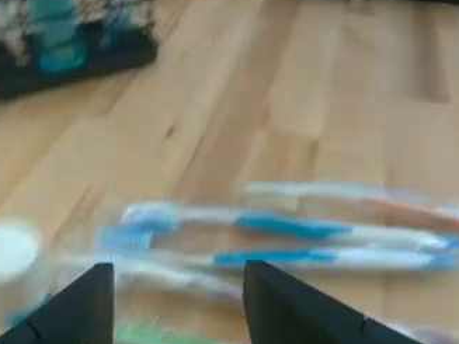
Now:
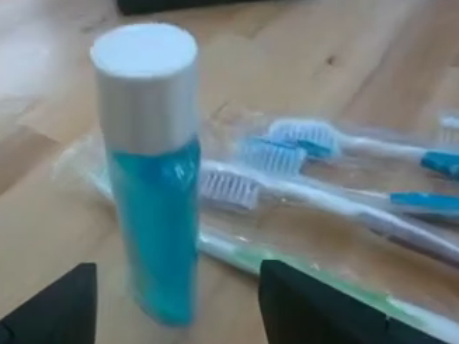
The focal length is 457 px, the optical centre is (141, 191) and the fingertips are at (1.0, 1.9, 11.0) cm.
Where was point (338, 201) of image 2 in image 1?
[176, 271]
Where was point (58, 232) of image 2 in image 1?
out of view
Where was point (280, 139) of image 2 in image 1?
[131, 223]
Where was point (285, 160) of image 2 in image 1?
[136, 242]
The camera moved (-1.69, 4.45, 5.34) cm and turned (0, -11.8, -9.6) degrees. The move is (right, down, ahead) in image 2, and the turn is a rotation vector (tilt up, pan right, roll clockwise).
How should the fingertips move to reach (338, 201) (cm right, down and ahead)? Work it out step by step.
Match in image 1: (176, 271)
Lens distortion: small
With the camera's turn undone = (176, 271) rotated by (0, 11.8, 9.6) degrees = (258, 287)
Parallax in y = 287 - 201 = 86 px
Pixels from centre = 287 - 191 = 96 px
Depth = (focal length × move down - pixels from centre × move ahead) / parallax = (457 × 4.45 - 96 × 5.34) / 86 = (2033.65 - 512.64) / 86 = 1521.01 / 86 = 17.7 cm
Right of the camera = (x - centre x) × depth / focal length = (338 - 141) × 17.7 / 457 = 7.6 cm
Down from the camera = (y - centre y) × depth / focal length = (201 - 191) × 17.7 / 457 = 0.4 cm
Offset = (right, down, depth) - fingertips = (7.6, 0.4, 17.7) - (1.0, 1.9, 11.0) = (6.6, -1.5, 6.7) cm
Between the fingers? no
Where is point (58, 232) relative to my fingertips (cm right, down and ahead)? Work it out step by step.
Match in image 1: out of view, so can't triangulate
Depth ≈ 18.0 cm
Right of the camera = (x - centre x) × depth / focal length = (58 - 141) × 18.0 / 457 = -3.3 cm
Down from the camera = (y - centre y) × depth / focal length = (232 - 191) × 18.0 / 457 = 1.6 cm
Offset = (right, down, depth) - fingertips = (-3.3, 1.6, 18.0) - (1.0, 1.9, 11.0) = (-4.3, -0.3, 7.0) cm
Between the fingers? no
